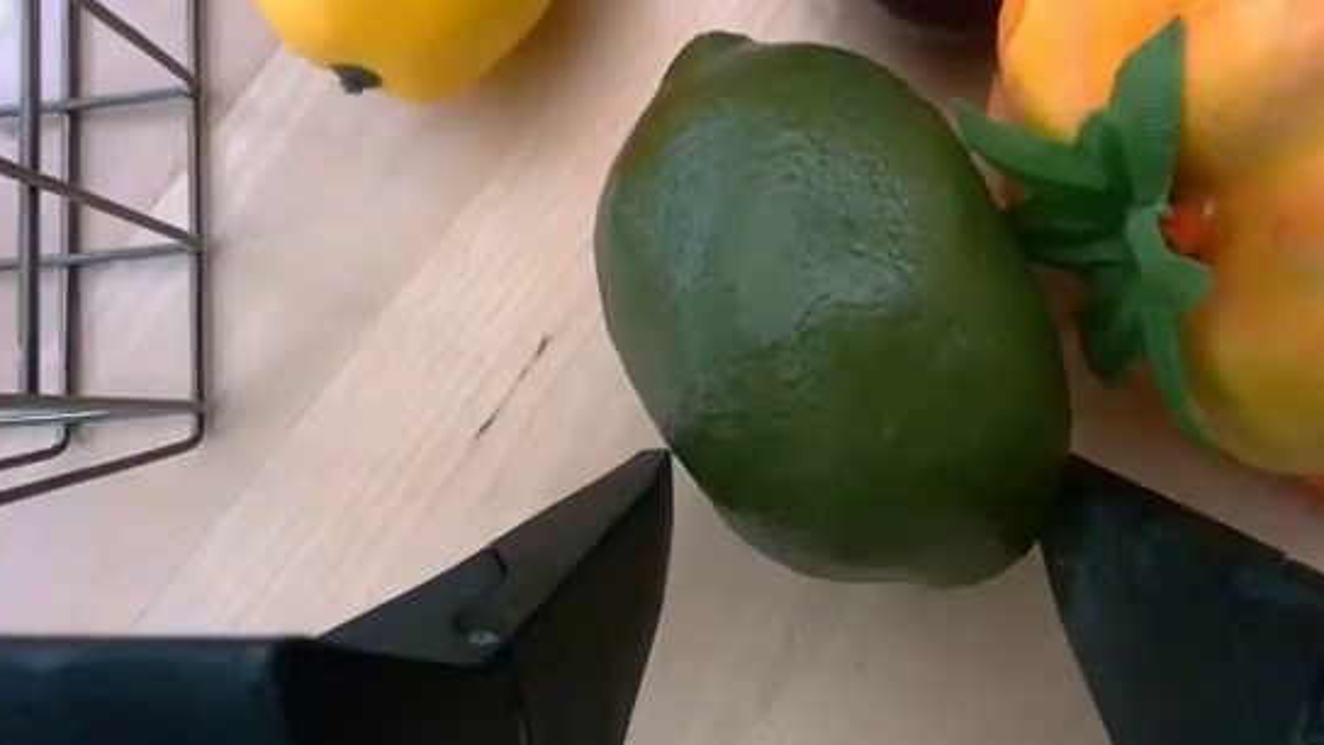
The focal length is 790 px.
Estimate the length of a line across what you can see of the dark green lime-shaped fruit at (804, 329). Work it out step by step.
Actual size: about 4.6 cm
Edge pixels: (650, 417), (1001, 218)
Size in the image = sqrt((1001 - 650)^2 + (417 - 218)^2) = 403 px
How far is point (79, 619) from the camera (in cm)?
13.6
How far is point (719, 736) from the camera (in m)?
0.13
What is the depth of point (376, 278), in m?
0.14
